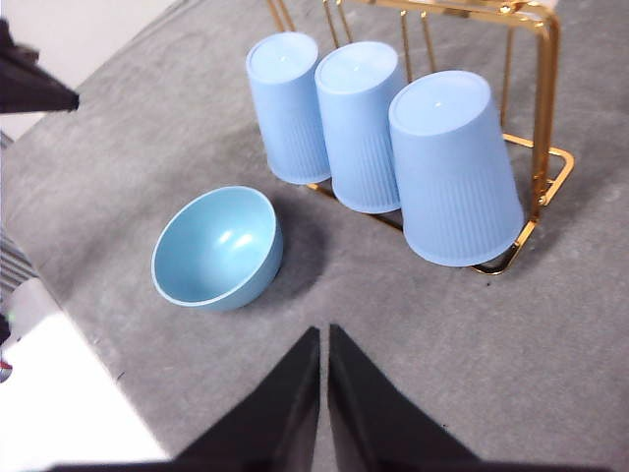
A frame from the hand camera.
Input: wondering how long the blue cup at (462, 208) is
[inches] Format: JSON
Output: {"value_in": 4.9}
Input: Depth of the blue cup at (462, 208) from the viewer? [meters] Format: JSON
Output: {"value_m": 0.268}
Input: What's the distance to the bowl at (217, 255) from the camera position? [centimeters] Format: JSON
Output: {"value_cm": 42.8}
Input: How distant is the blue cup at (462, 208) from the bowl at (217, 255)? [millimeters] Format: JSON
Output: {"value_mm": 248}
